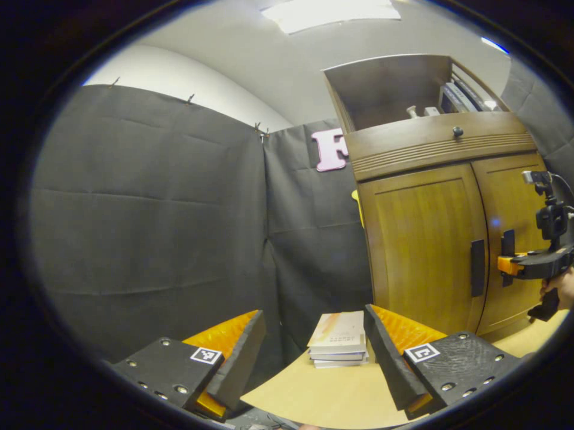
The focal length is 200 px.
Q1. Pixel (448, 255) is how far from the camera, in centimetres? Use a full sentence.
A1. The depth of pixel (448, 255) is 29.6 centimetres.

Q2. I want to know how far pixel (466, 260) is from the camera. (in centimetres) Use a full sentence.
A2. The depth of pixel (466, 260) is 26.9 centimetres.

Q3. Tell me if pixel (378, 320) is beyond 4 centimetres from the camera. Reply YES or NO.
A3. YES.

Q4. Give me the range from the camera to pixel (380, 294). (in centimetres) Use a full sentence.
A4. The range from the camera to pixel (380, 294) is 37.2 centimetres.

